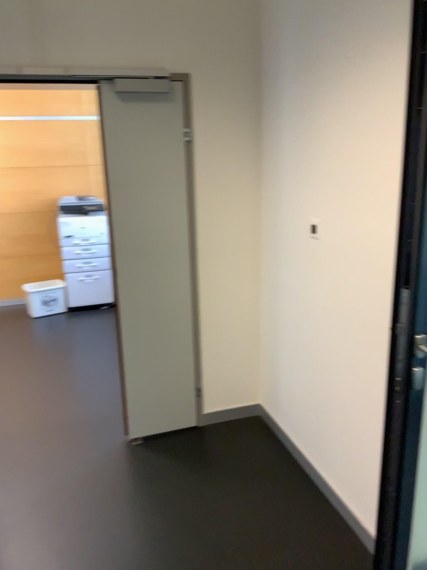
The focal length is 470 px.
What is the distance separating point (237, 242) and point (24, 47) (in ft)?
4.81

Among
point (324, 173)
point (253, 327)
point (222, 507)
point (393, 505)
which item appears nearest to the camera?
point (393, 505)

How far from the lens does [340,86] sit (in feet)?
6.05

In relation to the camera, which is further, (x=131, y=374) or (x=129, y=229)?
(x=131, y=374)

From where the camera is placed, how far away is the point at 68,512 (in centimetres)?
226

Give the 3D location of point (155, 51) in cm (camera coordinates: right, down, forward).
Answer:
(-29, -116, 241)

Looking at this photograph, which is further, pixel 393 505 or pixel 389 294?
pixel 389 294

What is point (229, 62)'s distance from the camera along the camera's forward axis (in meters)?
2.54

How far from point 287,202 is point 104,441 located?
174 cm

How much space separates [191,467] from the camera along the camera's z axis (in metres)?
2.55

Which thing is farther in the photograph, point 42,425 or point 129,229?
point 42,425

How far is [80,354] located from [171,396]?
153cm

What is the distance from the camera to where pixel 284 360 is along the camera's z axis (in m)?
2.63

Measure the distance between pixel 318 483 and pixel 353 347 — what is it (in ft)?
2.78

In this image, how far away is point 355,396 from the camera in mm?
1954

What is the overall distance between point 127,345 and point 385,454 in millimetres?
1590

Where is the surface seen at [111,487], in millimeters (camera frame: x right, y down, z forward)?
(-516, 1062, 2416)

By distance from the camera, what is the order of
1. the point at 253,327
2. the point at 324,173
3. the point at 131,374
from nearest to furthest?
the point at 324,173 < the point at 131,374 < the point at 253,327

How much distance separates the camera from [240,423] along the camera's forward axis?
9.71ft

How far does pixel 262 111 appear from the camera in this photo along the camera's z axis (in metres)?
2.58

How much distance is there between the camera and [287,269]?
249cm

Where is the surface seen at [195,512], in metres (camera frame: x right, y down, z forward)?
(-0.08, 1.09, 2.22)

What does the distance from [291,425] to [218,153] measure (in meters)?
1.56
